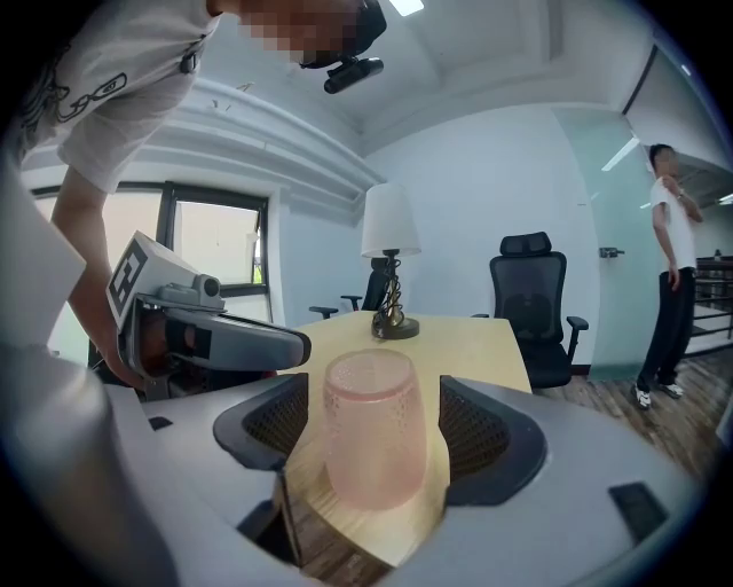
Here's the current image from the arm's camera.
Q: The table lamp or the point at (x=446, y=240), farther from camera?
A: the point at (x=446, y=240)
